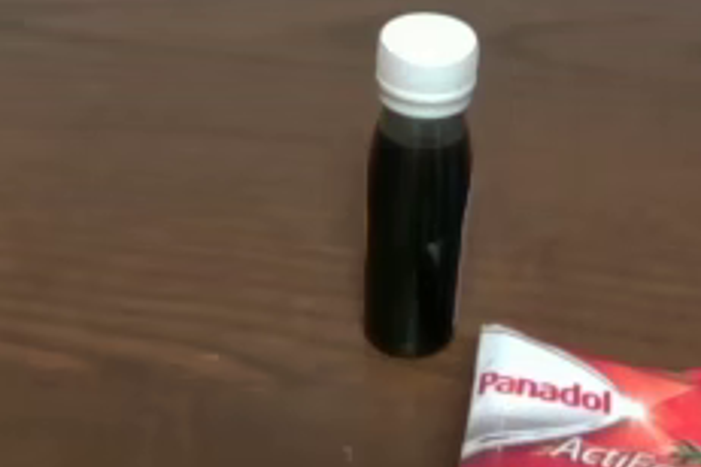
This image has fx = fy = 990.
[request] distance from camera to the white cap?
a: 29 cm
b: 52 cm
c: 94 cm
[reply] a
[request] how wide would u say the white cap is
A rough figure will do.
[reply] 3 cm
